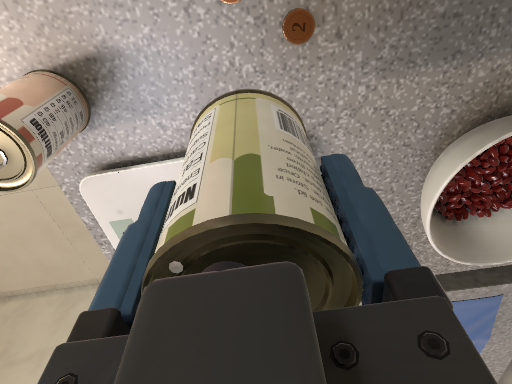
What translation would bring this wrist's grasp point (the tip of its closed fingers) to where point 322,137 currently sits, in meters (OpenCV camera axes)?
(0.064, -0.048, 0.162)

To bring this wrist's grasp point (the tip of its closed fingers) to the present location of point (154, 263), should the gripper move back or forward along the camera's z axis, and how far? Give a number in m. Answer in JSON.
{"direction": "back", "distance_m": 0.057}

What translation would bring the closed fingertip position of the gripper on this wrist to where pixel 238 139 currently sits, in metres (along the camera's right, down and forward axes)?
(-0.003, -0.014, -0.030)

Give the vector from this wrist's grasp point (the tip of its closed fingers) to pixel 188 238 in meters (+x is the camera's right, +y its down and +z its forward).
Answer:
(-0.012, 0.012, -0.061)

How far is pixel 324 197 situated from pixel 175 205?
42mm

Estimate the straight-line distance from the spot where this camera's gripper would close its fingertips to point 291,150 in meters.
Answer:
0.034

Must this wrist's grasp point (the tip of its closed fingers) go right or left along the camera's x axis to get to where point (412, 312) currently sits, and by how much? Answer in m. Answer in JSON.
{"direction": "right", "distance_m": 0.030}

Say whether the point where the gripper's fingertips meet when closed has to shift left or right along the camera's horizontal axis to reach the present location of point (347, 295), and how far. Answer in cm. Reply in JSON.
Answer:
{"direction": "right", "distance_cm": 2.7}

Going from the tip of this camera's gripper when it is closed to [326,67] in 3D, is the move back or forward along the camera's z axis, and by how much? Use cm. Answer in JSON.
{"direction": "forward", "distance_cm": 12.6}

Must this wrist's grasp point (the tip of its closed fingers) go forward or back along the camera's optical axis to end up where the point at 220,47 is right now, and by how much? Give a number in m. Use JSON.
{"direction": "forward", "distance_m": 0.114}

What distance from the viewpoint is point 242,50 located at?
0.244 meters

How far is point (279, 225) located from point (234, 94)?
86mm

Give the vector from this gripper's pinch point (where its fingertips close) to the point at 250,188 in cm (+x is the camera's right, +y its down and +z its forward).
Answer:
(0.1, 0.2, -5.2)

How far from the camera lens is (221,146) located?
0.097 meters

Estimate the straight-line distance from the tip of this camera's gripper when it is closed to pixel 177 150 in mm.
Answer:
183

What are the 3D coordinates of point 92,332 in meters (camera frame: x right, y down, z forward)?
(-0.037, 0.032, 0.071)

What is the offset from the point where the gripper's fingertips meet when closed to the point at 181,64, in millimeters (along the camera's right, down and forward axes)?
(-57, -99, 121)

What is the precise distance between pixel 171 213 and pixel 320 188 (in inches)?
1.69

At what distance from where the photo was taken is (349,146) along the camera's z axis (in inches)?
11.67

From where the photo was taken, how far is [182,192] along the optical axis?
8.8 cm
